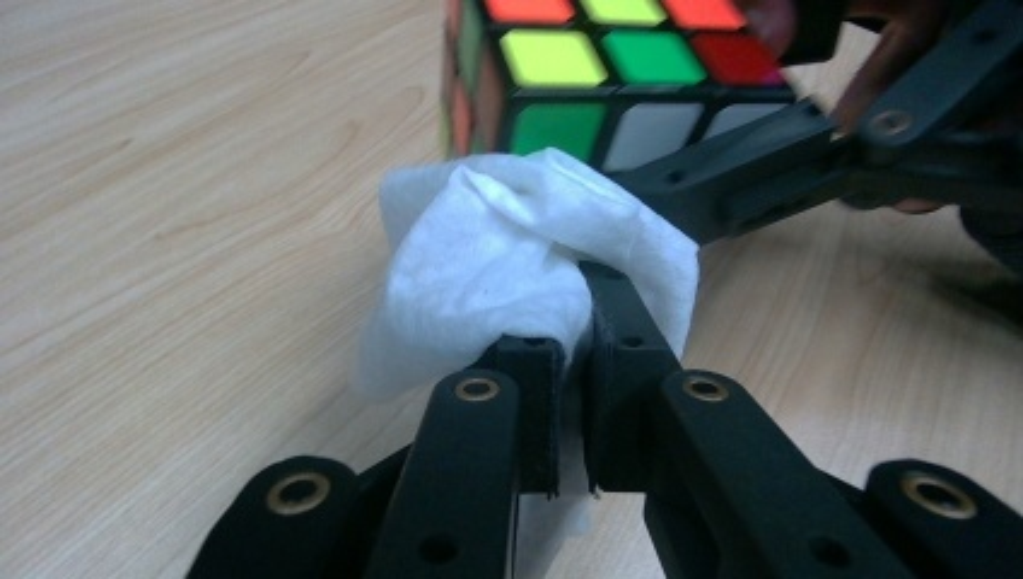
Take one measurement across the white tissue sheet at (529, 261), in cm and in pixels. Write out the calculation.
Actual span ≈ 5.6 cm
Endpoints: (387, 283), (686, 238)
Apparent span = sqrt((686 - 387)^2 + (283 - 238)^2) = 302 px
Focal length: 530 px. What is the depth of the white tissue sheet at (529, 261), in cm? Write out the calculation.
Depth = focal length * actual span / apparent span = 530 * 5.6 / 302 = 9.8 cm
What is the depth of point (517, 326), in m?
0.088
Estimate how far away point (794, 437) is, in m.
0.173
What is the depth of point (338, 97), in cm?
25.5
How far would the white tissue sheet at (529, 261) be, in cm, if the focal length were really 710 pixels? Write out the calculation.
Depth = focal length * actual span / apparent span = 710 * 5.6 / 302 = 13.2 cm
